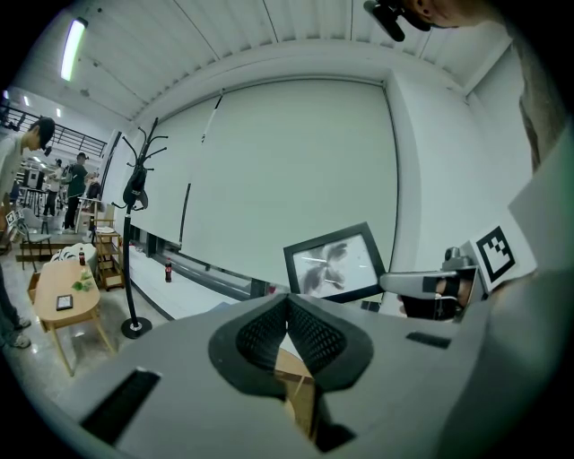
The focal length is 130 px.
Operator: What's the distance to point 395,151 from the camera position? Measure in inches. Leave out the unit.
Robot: 30.1
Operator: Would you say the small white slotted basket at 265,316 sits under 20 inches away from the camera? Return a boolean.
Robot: Small white slotted basket not found
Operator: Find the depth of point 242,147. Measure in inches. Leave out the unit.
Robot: 39.6
